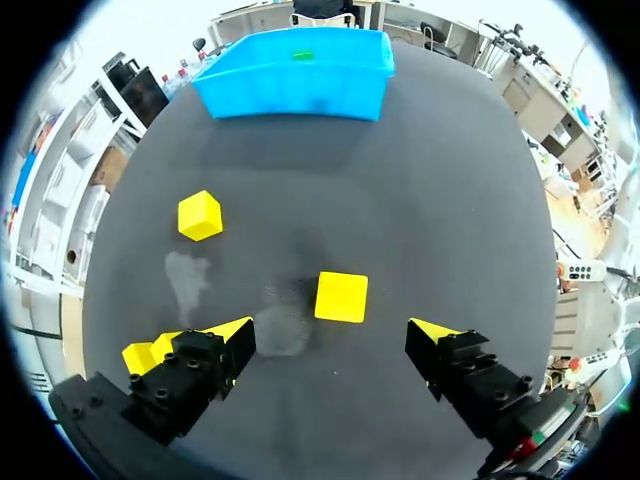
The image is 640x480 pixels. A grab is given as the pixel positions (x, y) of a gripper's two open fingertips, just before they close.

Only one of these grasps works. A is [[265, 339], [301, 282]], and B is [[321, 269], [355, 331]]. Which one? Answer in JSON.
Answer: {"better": "B", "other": "misses"}

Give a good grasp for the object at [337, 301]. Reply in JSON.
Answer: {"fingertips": [[304, 293], [375, 302]]}

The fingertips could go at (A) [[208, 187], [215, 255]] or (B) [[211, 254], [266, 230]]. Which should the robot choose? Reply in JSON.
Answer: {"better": "A", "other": "misses"}

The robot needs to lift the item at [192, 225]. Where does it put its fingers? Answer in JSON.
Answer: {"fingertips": [[198, 190], [216, 257]]}

